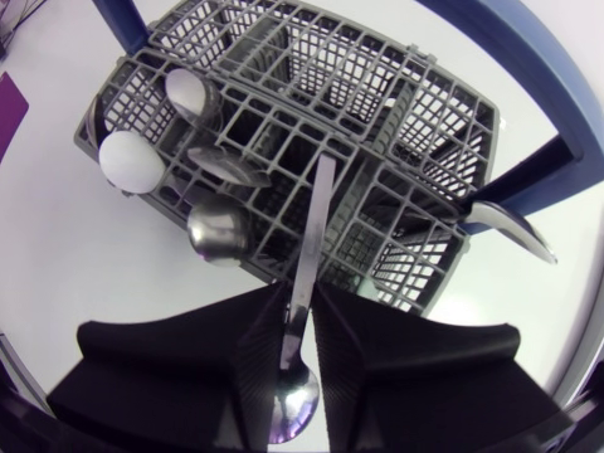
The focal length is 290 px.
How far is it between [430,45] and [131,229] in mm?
386

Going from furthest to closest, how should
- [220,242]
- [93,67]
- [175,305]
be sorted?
[93,67] > [175,305] > [220,242]

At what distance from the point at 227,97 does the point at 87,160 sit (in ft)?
0.780

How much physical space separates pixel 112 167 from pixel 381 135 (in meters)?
0.120

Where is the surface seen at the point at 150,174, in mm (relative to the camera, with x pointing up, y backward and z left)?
(23, -115, 68)

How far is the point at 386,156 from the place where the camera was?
0.406 ft

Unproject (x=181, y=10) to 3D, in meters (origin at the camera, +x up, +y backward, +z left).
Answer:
(0.143, -0.138, 0.081)

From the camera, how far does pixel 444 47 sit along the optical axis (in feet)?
0.872

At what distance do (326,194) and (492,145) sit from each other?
98 millimetres

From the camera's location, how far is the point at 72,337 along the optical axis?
226 millimetres

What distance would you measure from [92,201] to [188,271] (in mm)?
137

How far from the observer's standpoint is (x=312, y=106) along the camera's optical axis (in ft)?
0.416

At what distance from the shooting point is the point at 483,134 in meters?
0.131

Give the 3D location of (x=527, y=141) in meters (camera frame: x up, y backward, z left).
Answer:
(0.098, -0.254, -0.272)

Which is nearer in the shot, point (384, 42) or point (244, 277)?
point (384, 42)

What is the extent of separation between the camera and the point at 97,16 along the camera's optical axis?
275 millimetres

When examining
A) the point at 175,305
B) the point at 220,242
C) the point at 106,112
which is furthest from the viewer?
the point at 175,305

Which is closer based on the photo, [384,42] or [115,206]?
[384,42]

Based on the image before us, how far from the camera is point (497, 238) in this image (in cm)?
24.0

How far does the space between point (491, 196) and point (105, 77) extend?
15.82 inches

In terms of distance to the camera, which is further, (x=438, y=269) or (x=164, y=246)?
(x=164, y=246)

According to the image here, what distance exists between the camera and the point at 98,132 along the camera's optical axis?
11.2cm

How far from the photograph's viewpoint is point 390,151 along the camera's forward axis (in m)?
0.124
